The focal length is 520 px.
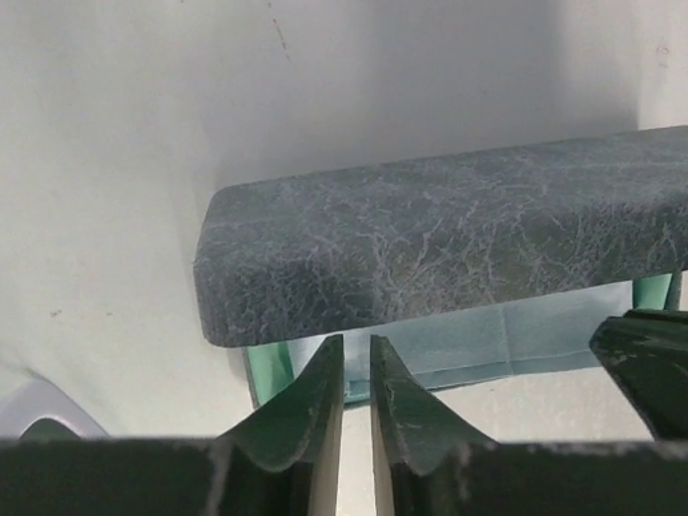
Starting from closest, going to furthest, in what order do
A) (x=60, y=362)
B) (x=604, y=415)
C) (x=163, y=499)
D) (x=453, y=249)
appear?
(x=163, y=499), (x=453, y=249), (x=60, y=362), (x=604, y=415)

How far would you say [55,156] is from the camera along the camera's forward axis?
15.5 centimetres

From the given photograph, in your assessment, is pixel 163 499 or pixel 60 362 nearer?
pixel 163 499

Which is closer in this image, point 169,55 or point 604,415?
point 169,55

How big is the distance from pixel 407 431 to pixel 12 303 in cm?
14.2

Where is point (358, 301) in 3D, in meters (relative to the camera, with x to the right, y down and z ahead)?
(0.003, 0.008, 0.093)

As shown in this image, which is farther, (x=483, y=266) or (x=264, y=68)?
(x=264, y=68)

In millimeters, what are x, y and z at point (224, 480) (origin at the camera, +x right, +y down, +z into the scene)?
(-8, 15, 36)

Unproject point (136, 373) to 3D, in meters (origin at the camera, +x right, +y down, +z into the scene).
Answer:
(-0.070, 0.039, 0.177)

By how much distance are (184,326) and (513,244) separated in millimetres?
119

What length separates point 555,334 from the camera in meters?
0.182

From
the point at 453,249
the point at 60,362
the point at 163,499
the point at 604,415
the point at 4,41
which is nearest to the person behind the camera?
the point at 163,499

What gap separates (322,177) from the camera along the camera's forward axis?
0.147 m

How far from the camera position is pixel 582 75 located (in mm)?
177

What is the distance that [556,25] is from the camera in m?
0.171

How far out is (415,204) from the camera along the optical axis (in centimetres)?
10.9

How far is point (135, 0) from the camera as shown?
0.484 feet

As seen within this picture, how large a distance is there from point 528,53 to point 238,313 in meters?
0.137

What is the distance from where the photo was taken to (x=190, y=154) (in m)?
0.161

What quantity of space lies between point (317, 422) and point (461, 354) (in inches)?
4.14

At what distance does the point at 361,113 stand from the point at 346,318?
0.306ft

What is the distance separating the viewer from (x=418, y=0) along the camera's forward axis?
161 millimetres

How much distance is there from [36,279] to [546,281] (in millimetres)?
149
